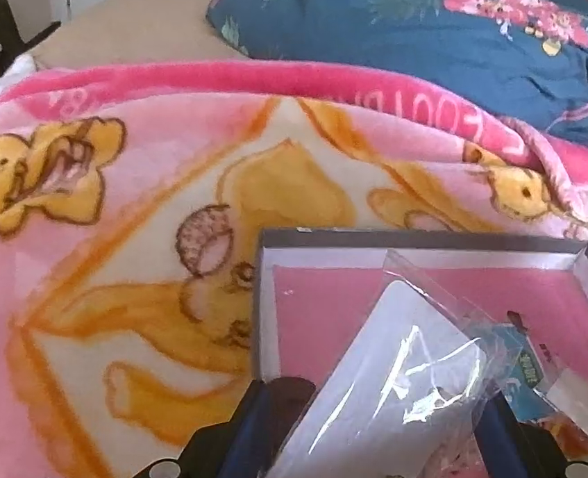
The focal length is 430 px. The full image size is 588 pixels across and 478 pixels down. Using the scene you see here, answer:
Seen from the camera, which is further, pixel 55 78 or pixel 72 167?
pixel 55 78

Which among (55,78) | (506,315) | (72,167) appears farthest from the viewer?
(55,78)

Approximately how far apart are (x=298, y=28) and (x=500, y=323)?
19.98 inches

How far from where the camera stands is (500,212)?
0.405m

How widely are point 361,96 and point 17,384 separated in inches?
17.79

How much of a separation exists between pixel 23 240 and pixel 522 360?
415 mm

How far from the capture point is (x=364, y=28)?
0.526 m

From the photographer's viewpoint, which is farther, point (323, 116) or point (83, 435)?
point (323, 116)

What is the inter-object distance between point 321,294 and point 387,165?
185 mm

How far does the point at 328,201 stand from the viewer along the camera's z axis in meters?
0.393

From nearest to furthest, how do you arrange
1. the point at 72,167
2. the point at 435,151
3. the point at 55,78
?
the point at 72,167 → the point at 435,151 → the point at 55,78

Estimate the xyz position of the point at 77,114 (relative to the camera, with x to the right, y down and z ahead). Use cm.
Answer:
(-28.5, -16.4, 48.9)

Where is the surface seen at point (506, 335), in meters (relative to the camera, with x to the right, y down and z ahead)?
(0.159, 0.071, 0.288)

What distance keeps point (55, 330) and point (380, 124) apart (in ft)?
1.248

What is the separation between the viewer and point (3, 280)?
286 mm

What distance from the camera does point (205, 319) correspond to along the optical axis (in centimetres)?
28.8

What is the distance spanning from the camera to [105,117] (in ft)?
1.438

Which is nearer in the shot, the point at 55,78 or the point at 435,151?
the point at 435,151

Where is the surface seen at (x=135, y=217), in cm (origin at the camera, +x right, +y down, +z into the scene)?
(-14.0, -2.1, 35.7)

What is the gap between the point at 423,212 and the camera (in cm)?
39.7

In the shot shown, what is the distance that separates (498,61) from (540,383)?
40.5 cm

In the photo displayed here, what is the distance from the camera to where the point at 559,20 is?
462mm

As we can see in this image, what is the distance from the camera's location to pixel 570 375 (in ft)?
0.744
